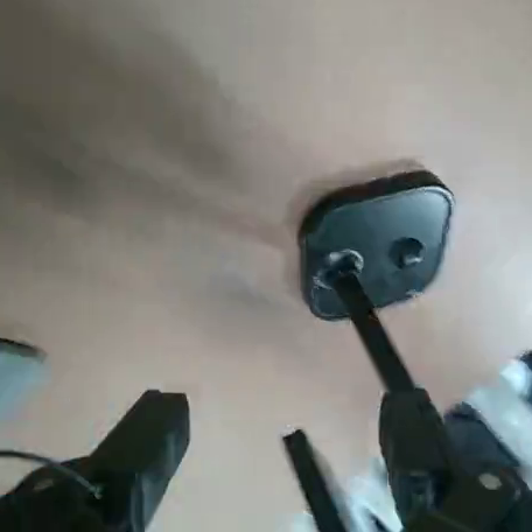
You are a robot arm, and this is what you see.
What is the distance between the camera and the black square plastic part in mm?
336 mm
